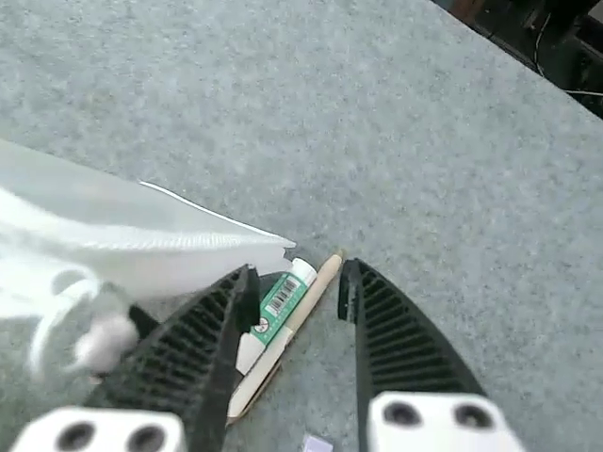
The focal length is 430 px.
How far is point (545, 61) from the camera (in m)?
1.278
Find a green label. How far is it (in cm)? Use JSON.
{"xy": [284, 297], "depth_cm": 28.0}
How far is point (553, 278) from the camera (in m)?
0.325
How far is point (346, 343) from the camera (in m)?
0.286
